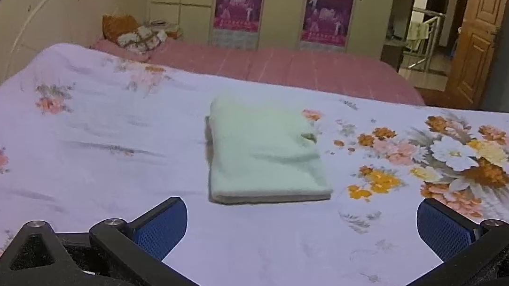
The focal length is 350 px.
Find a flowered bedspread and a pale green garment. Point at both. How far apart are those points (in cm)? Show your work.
Flowered bedspread: pixel (87, 136), depth ≈ 54.9 cm
Pale green garment: pixel (265, 159), depth ≈ 55.8 cm
Difference in the image plane ≈ 33.0 cm
Depth difference = 55.8 - 54.9 = 0.9 cm
Distance = √(difference in the image plane² + depth difference²) = √(33.0² + 0.9²) = 33.0 cm
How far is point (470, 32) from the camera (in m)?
3.459
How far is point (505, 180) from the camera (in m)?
0.652
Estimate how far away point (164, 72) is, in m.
0.853
